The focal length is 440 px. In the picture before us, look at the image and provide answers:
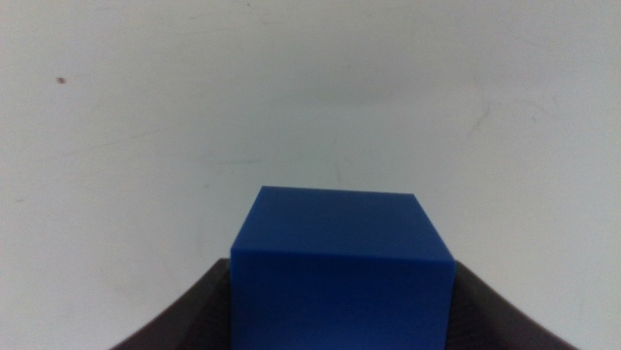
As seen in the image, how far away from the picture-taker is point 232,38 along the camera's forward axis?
224 millimetres

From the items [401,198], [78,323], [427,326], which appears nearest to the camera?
[427,326]

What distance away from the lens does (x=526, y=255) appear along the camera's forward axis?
24.2cm

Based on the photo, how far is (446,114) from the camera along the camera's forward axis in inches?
9.07

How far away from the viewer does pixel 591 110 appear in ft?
0.755

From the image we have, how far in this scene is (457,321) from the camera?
0.101 meters

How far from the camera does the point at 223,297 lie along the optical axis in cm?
10.4

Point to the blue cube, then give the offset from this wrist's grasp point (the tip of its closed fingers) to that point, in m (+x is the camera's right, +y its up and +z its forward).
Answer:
(342, 262), offset (0.001, 0.012, -0.017)

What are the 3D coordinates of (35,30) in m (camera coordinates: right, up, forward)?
(-0.137, 0.074, 0.223)

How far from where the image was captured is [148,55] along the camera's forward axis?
225mm

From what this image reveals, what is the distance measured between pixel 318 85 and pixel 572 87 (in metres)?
0.132

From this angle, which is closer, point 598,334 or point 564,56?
point 564,56

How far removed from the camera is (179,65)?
0.226 meters

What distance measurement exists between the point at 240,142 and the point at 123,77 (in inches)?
2.67

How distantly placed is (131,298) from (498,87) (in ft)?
0.746

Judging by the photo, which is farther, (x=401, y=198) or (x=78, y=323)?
(x=78, y=323)

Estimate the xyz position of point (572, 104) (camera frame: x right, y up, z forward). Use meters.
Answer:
(0.140, 0.038, 0.229)

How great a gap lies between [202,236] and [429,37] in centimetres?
15.9
